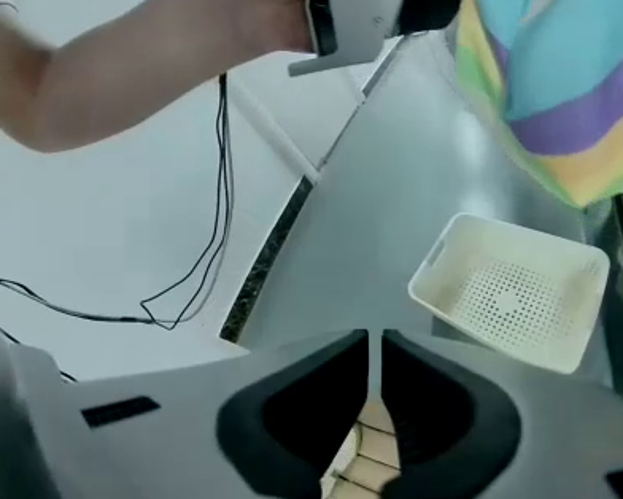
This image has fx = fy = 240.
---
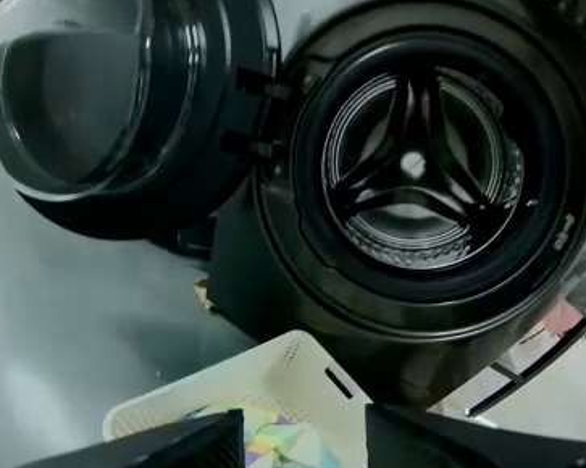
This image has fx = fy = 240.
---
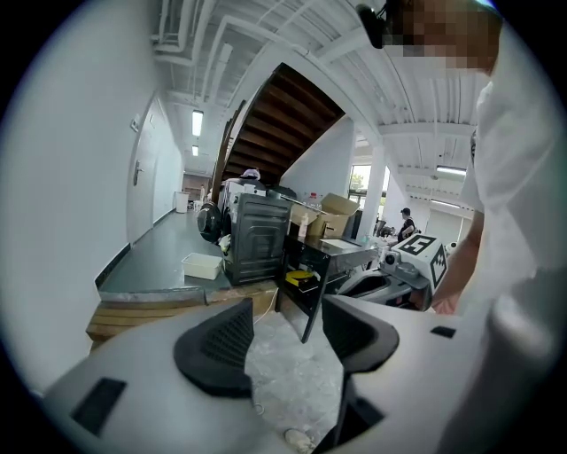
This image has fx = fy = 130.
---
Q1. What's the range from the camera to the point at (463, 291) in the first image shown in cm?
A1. 54.2 cm

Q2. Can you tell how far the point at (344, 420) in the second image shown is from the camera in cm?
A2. 36.4 cm

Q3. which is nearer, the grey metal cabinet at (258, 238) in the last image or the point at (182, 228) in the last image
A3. the grey metal cabinet at (258, 238) in the last image

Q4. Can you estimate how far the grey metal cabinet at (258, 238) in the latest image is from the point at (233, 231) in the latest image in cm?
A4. 22.9 cm

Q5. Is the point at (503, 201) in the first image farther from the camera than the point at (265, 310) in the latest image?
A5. no

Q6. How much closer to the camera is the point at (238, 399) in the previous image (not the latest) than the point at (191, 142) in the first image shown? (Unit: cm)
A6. 51.9 cm

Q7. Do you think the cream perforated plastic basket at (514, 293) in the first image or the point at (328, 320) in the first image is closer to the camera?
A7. the cream perforated plastic basket at (514, 293) in the first image

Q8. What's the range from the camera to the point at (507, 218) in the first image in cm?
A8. 56.5 cm

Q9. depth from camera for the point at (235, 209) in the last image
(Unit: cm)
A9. 104.7 cm

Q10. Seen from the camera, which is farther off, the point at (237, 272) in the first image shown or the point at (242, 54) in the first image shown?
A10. the point at (237, 272) in the first image shown

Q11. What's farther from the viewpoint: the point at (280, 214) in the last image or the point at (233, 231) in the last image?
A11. the point at (280, 214) in the last image

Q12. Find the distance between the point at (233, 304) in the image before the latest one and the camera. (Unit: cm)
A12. 55.6 cm

